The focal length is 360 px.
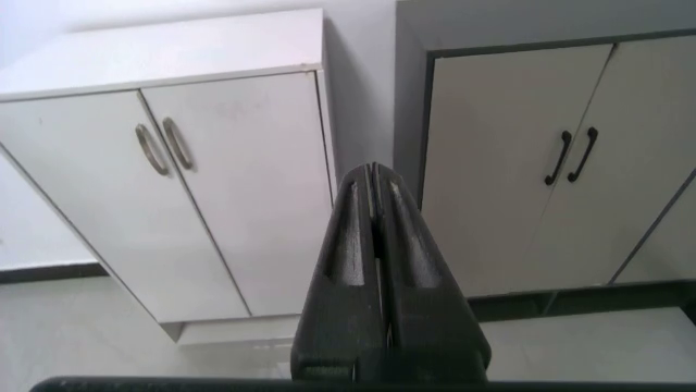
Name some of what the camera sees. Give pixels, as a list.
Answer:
- white cabinet (218,66)
- black cabinet (511,152)

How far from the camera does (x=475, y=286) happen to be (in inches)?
41.53
